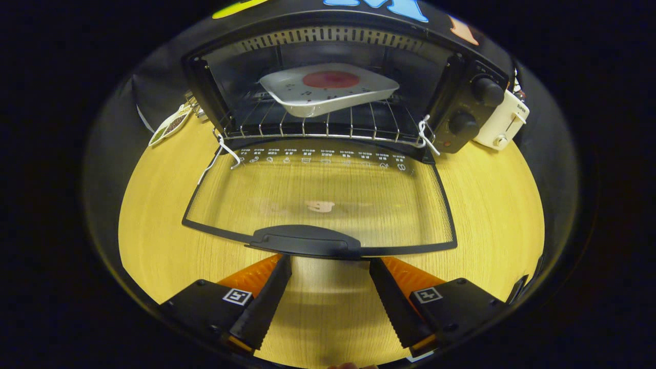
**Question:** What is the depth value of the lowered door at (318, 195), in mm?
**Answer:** 178 mm

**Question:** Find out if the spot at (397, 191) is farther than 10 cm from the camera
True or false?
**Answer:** true

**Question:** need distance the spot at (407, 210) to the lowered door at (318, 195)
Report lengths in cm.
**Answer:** 10.1 cm

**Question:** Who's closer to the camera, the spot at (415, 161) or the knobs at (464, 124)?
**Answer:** the knobs at (464, 124)

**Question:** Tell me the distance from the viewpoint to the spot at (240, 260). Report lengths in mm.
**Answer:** 136 mm

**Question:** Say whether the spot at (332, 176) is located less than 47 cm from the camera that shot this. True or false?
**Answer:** true

